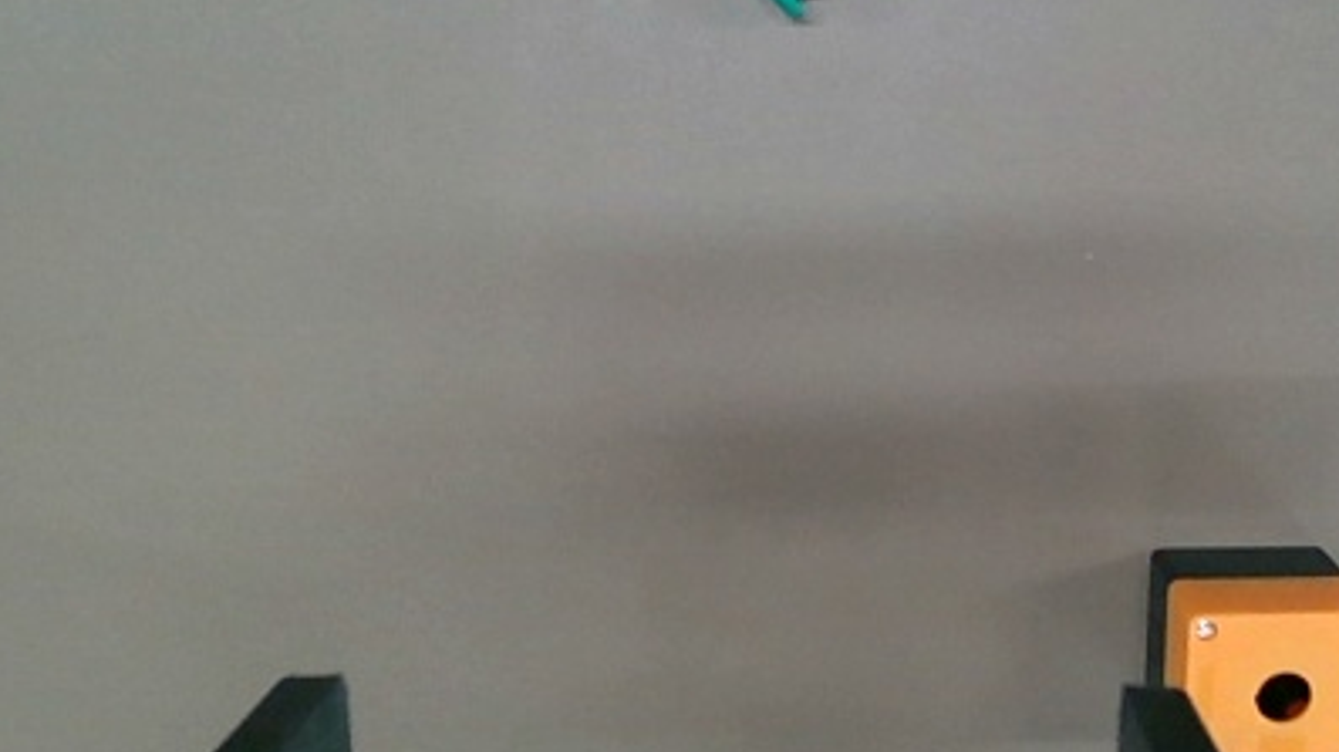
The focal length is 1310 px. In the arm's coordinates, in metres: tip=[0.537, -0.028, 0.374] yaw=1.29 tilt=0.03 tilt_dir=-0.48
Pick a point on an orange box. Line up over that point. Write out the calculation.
Orange box: at (1279, 682)
Where the gripper would land: (801, 249)
Gap right in the picture ~ 0.188 m
Gap up in the picture ~ -0.171 m
Picture right, in the arm's axes = (cos(yaw), sin(yaw)) = (cos(1.29), sin(1.29)) = (0.277, 0.961)
Picture up, in the arm's axes = (-sin(yaw), cos(yaw)) = (-0.961, 0.277)
Move = gap right * picture right + gap up * picture up = 0.188 * (0.277, 0.961) + (-0.171) * (-0.961, 0.277) = (0.216, 0.133) m
New position = tip + move = (0.537, -0.028) + (0.216, 0.133) = (0.753, 0.105) m
Length of the move = sqrt(0.216**2 + 0.133**2) = 0.254 m
Lined up before moving (within 0.02 m)? 0.254 >= 0.02, so no
